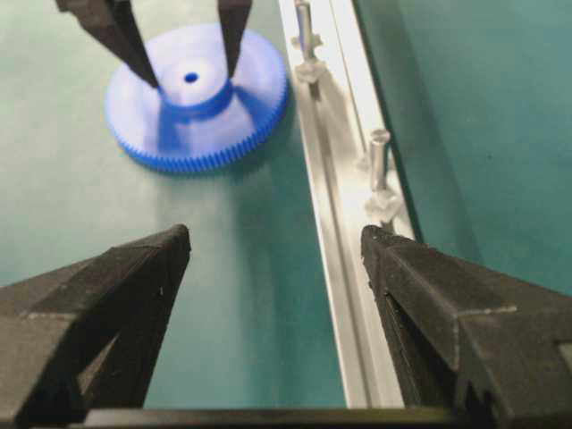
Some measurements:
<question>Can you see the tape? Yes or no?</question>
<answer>No.</answer>
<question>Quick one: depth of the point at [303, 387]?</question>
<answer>By my estimate, the point at [303, 387] is 13.9 inches from the camera.</answer>
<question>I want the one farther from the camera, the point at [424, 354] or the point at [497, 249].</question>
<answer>Of the point at [424, 354] and the point at [497, 249], the one with the larger depth is the point at [497, 249].</answer>
